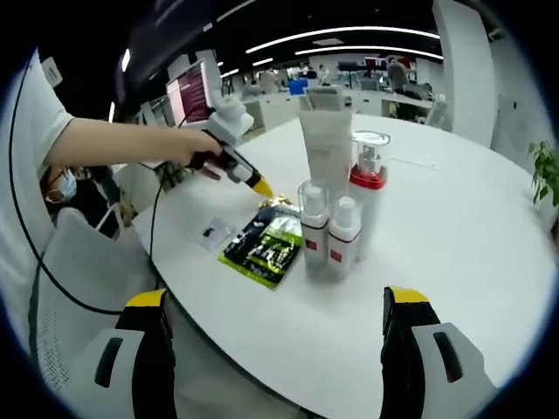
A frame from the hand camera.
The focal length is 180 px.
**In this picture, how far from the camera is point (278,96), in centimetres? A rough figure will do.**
257 cm

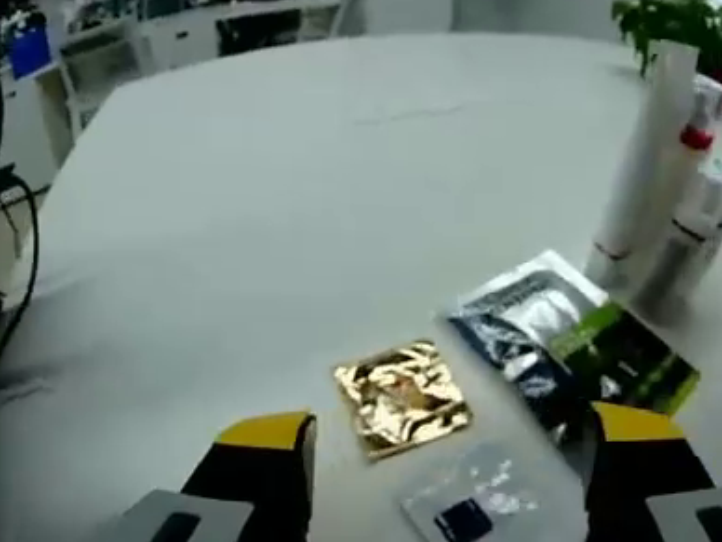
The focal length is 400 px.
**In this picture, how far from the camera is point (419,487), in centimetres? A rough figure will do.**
18 cm

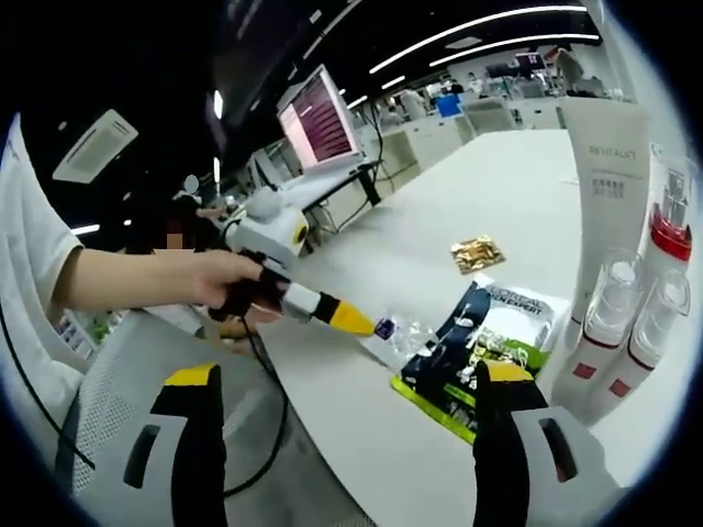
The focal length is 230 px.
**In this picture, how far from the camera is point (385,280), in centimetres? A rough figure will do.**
34 cm

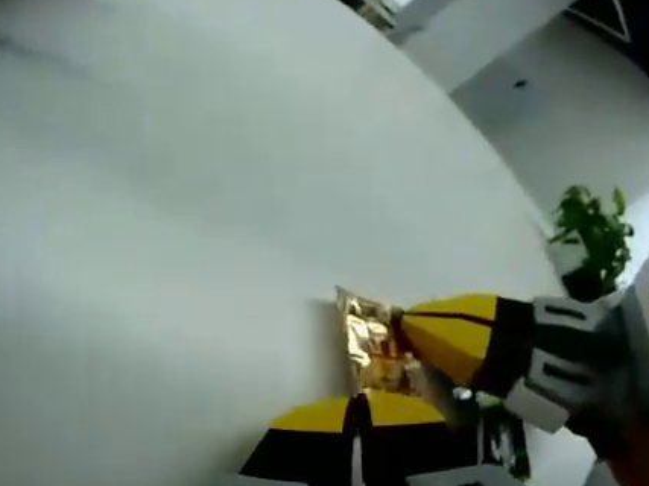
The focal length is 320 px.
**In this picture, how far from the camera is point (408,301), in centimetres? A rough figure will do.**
19 cm

